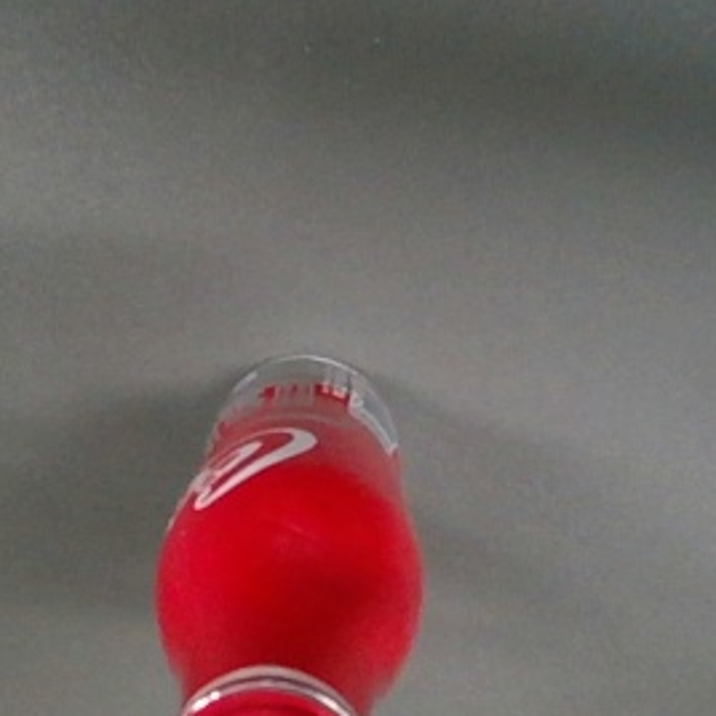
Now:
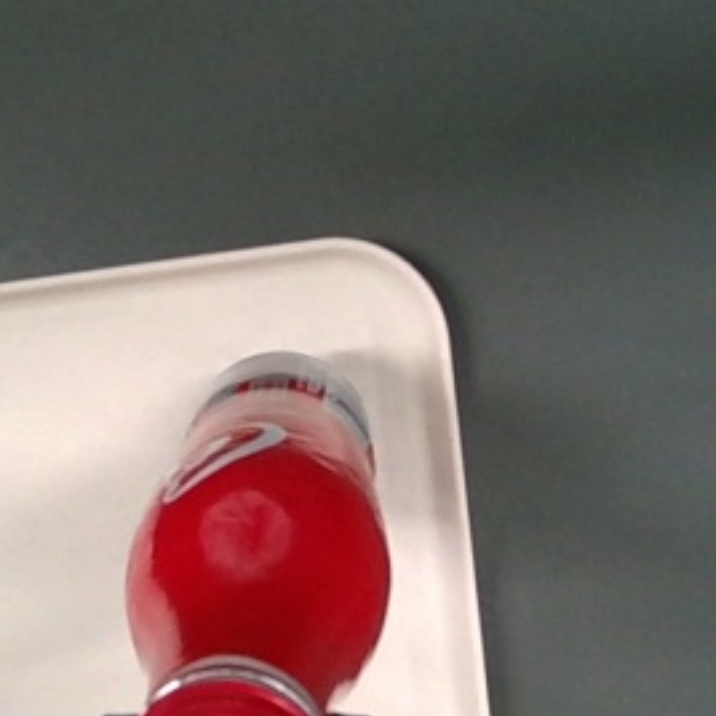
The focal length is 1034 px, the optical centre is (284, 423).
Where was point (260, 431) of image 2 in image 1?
moved
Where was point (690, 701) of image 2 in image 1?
out of view
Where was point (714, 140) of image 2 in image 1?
out of view
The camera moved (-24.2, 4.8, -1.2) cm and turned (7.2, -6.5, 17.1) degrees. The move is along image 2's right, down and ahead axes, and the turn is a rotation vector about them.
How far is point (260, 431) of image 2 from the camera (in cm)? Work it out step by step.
Match in image 1: it moved, so can't triangulate
Depth by eye ≈ 19.2 cm
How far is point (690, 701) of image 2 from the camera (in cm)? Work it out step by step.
Match in image 1: out of view, so can't triangulate
Depth by eye ≈ 33.5 cm
